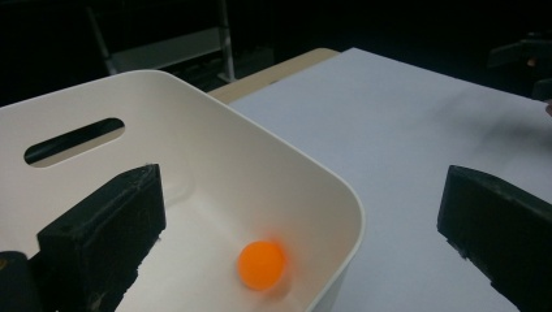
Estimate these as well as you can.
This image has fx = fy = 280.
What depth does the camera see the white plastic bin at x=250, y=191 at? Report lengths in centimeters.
Looks like 24.8 centimeters.
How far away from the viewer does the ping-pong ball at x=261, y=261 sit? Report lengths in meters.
Around 0.245 meters.
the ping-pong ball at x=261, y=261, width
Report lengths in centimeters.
I'd estimate 4.0 centimeters.
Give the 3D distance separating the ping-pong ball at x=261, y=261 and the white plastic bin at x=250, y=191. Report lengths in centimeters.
The distance is about 6.2 centimeters.
